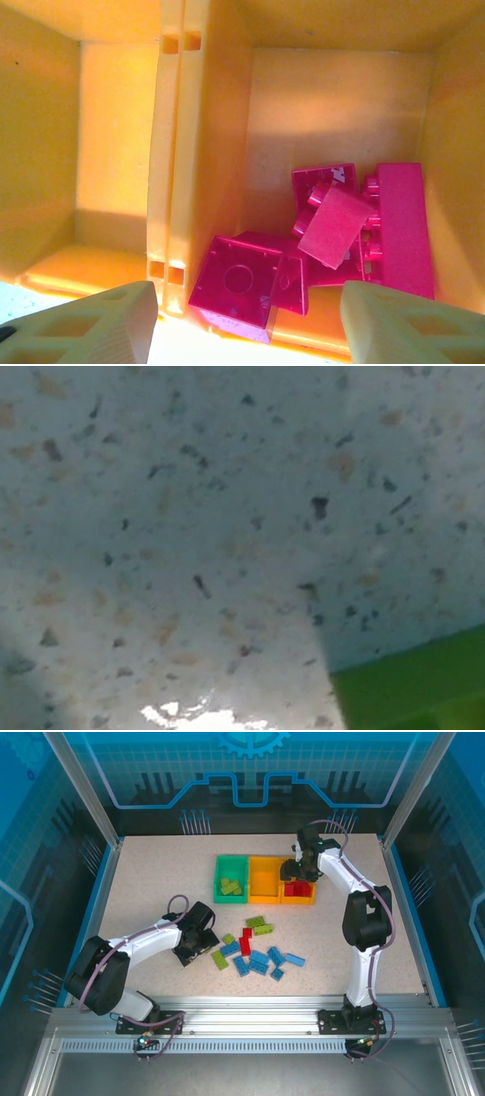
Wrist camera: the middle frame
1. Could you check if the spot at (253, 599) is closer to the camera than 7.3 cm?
No
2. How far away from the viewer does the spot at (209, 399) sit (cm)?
8.8 cm
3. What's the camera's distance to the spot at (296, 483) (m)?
0.091 m
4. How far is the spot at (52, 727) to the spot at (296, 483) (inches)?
2.1 in
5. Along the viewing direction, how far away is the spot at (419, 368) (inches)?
3.4 in
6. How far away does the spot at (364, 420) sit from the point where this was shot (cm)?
8.9 cm
